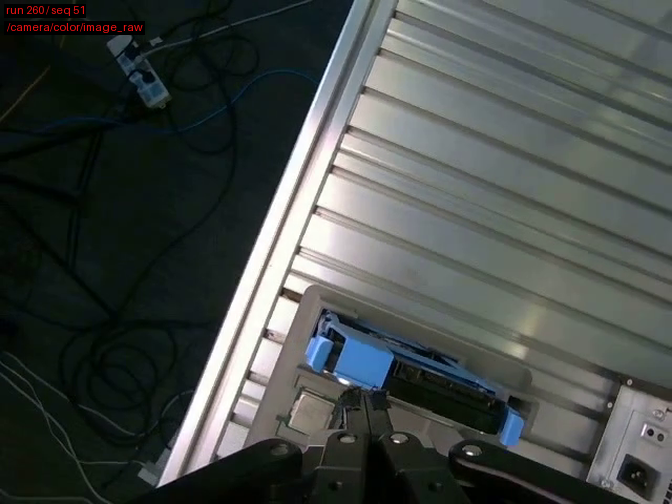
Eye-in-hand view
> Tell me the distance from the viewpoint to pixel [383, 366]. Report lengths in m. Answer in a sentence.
It's about 0.213 m away.
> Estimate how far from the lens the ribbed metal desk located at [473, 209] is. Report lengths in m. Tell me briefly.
About 0.378 m.
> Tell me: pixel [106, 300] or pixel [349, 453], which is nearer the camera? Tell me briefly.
Pixel [349, 453].
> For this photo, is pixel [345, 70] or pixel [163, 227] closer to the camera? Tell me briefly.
Going with pixel [345, 70].
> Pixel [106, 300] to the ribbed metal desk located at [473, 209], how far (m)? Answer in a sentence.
It's about 1.118 m.
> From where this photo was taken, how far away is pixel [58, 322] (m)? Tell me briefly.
1.163 m or so.
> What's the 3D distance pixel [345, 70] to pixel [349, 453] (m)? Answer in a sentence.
It comes to 0.355 m.
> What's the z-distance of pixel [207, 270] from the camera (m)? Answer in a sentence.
I'd estimate 1.178 m.
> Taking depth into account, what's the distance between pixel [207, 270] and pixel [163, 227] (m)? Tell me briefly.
Roughly 0.176 m in a straight line.
